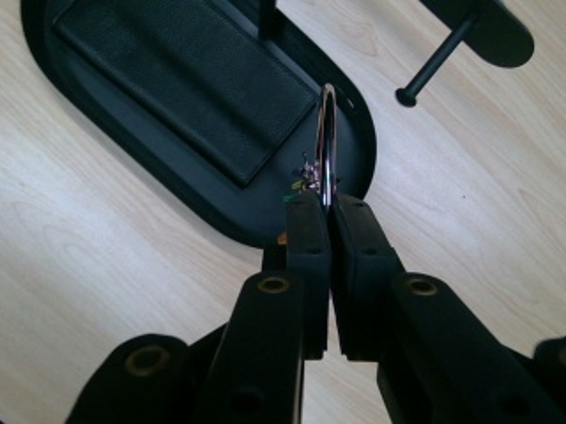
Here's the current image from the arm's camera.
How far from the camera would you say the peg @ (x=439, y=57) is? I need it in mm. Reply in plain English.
Approximately 141 mm.

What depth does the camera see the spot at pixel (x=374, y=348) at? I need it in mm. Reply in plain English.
Estimated at 82 mm.

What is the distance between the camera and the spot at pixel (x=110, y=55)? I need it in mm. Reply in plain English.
Around 289 mm.

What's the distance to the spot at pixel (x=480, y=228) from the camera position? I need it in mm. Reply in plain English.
Roughly 334 mm.

